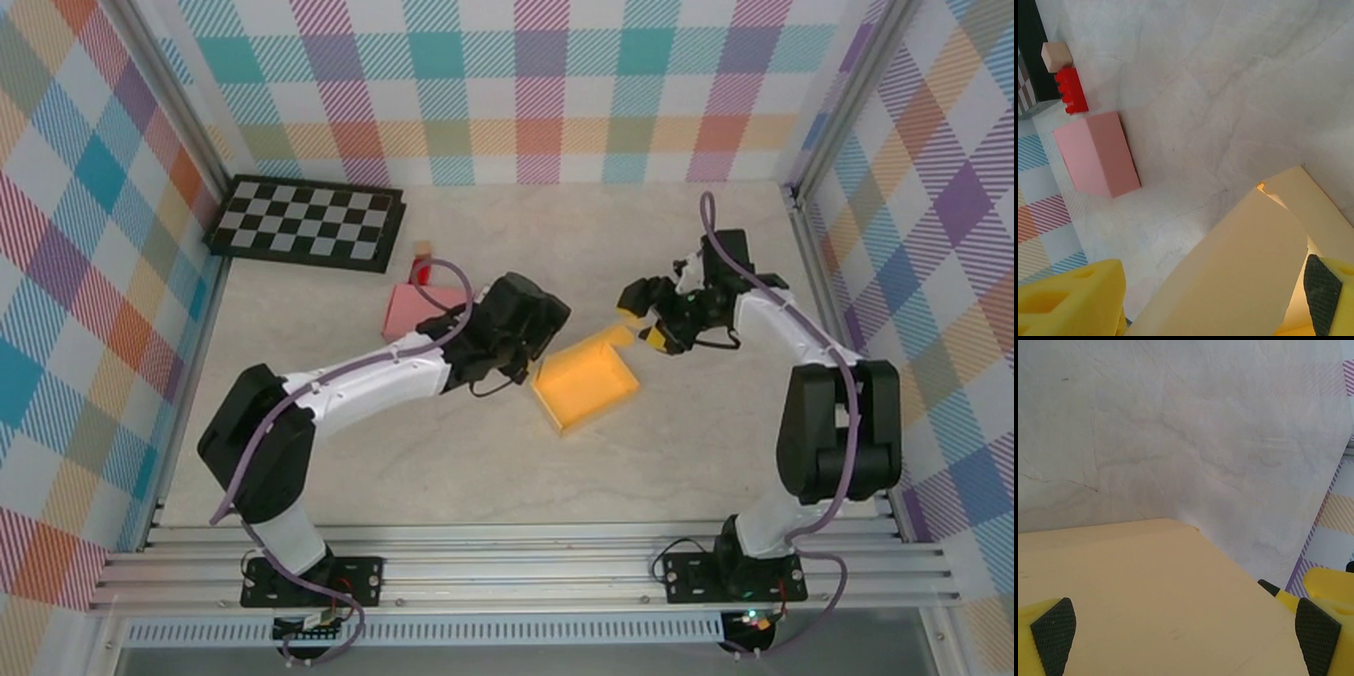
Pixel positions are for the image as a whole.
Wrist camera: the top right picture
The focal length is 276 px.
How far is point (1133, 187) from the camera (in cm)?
35.4
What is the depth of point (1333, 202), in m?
0.175
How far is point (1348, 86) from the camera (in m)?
0.148
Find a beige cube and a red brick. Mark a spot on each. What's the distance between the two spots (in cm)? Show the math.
Beige cube: at (1056, 54), depth ≈ 38.6 cm
Red brick: at (1071, 89), depth ≈ 39.9 cm
Difference across the image ≈ 4.8 cm
Depth difference = 39.9 − 38.6 = 1.3 cm
Total distance = √(difference across the image² + depth difference²) = √(4.8² + 1.3²) = 5.0 cm
